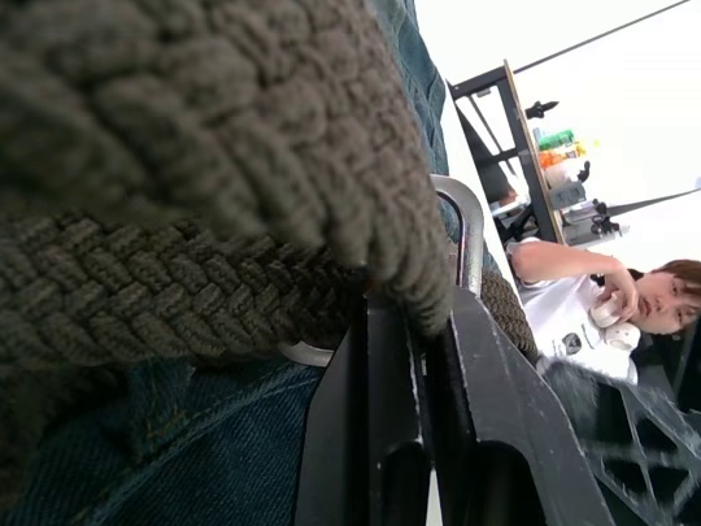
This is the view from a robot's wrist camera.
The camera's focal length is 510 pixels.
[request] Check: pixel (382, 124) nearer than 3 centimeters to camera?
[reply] no
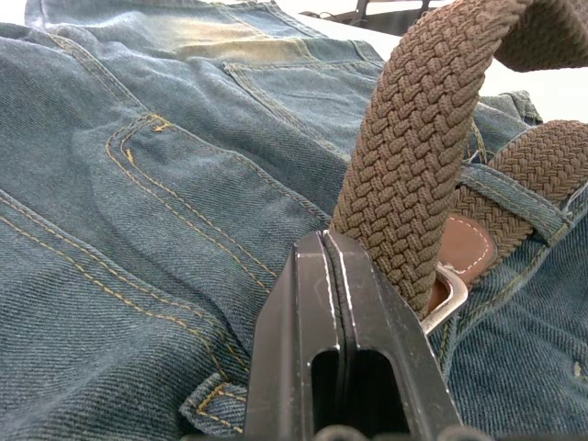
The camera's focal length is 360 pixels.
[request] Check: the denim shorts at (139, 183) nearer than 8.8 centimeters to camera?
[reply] no
